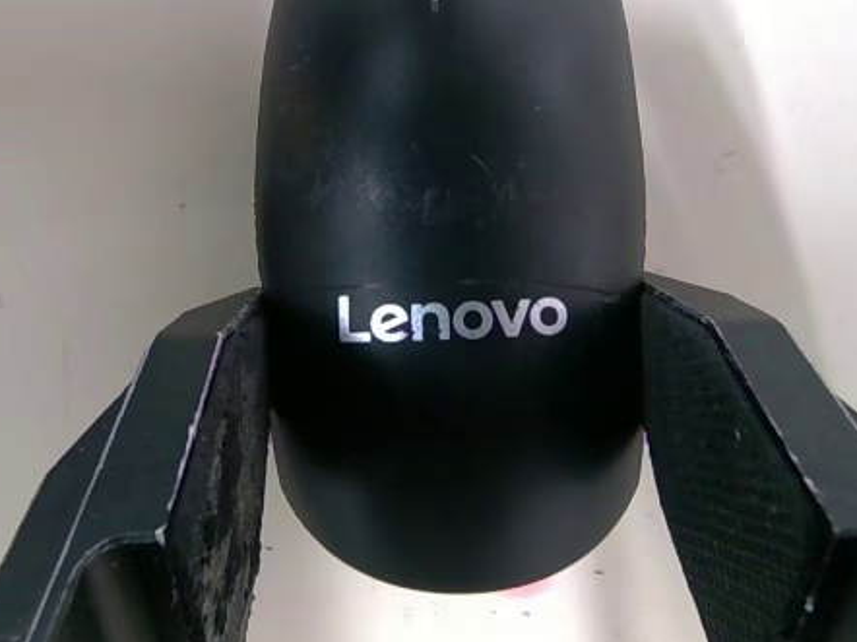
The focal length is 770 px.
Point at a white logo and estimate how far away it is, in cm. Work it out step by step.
Position in the image: (474, 319)
Endpoints: (338, 319), (567, 319)
Span in the image = 567 - 338 = 229 px
Actual span ~ 2.6 cm
Distance from the camera = focal length * actual span / span in the image = 770 * 2.6 / 229 = 8.7 cm
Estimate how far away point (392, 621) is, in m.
0.143
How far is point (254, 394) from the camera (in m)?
0.086
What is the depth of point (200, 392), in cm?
6.7
